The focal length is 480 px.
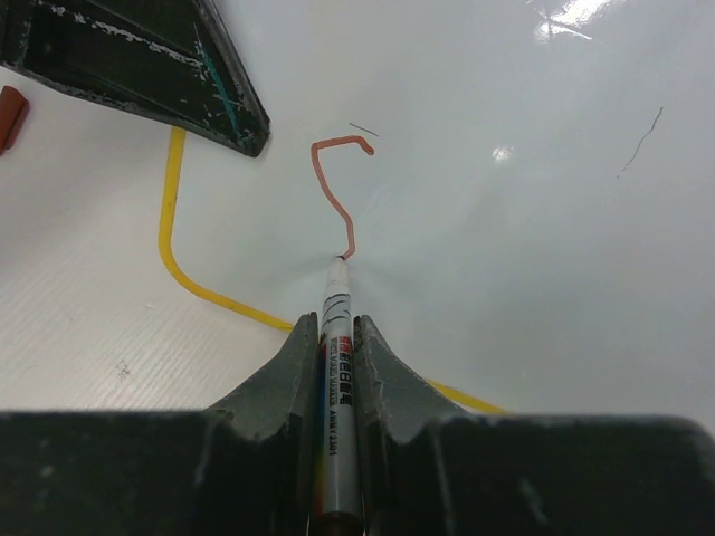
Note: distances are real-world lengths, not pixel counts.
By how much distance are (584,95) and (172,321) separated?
0.694 feet

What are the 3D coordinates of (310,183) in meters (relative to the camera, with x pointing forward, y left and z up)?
(0.206, 0.020, 0.036)

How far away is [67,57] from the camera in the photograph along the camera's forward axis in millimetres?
151

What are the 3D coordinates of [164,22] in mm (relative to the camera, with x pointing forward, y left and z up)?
(154, 62, 79)

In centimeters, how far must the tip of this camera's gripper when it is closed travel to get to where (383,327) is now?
9.0

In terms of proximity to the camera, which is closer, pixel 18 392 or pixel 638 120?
pixel 638 120

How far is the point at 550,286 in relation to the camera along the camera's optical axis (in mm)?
209

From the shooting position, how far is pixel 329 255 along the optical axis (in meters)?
0.223

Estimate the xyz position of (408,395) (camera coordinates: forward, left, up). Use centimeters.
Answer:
(8.4, -0.9, -2.2)

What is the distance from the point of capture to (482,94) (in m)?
0.175

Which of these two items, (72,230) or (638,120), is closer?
(638,120)

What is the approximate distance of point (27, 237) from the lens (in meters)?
0.254

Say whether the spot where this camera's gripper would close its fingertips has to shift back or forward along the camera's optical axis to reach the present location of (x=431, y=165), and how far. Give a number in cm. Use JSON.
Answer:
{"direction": "forward", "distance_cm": 4.3}

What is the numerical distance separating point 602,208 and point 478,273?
5.4 cm

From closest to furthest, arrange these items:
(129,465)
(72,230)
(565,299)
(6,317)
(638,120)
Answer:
1. (129,465)
2. (638,120)
3. (565,299)
4. (6,317)
5. (72,230)

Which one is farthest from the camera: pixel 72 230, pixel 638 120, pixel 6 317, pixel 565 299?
pixel 72 230

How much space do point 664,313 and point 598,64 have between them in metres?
0.108

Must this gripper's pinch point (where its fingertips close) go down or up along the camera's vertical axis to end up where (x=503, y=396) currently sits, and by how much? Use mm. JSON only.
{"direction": "down", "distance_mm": 47}

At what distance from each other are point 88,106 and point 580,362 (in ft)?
1.009

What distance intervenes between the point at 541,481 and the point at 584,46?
0.169 m

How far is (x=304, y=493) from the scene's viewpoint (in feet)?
0.279

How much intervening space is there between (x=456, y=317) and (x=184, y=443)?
20.0 centimetres

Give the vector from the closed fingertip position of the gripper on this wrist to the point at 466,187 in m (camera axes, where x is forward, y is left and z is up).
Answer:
(0.045, -0.049, 0.050)

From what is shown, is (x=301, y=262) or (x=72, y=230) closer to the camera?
(x=301, y=262)

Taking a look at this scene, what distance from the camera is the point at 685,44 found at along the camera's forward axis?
0.513 ft

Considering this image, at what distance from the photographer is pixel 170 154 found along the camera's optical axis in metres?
0.208

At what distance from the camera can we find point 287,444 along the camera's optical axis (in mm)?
66
